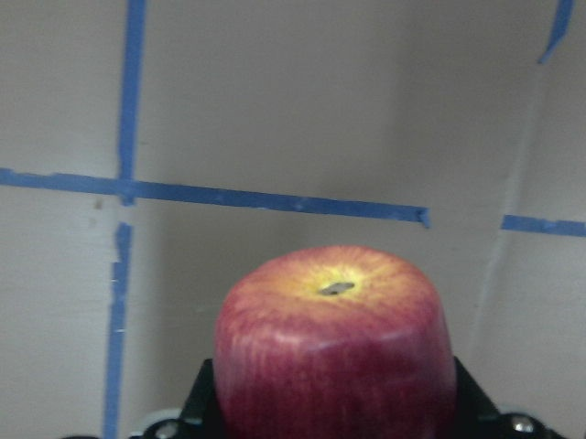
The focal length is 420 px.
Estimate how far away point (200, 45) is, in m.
0.24
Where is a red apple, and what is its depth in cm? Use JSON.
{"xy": [332, 340], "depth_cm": 13.2}
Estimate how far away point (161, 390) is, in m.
0.28
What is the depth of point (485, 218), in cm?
27.7
